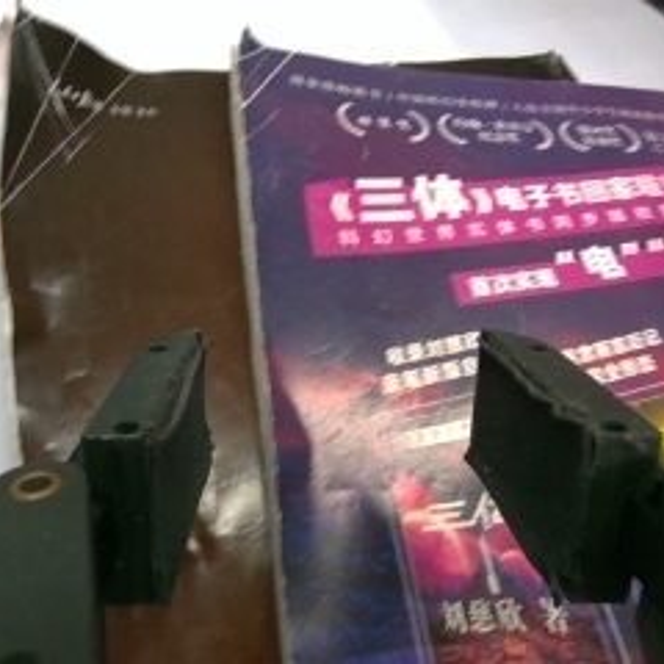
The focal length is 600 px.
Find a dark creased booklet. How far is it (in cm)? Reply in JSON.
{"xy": [120, 231], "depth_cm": 15.6}
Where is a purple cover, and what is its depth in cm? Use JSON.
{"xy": [563, 214], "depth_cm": 17.6}
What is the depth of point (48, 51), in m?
0.16
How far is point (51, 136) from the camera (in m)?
0.16
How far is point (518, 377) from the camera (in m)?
0.09
